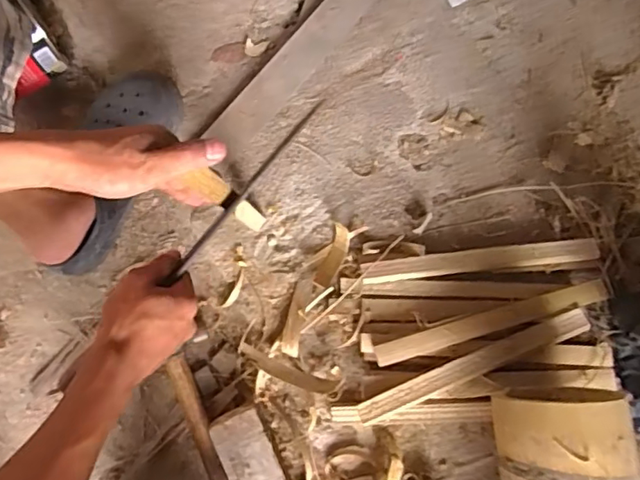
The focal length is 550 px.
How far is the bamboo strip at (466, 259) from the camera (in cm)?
64.7
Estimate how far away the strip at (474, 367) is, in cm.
60.4
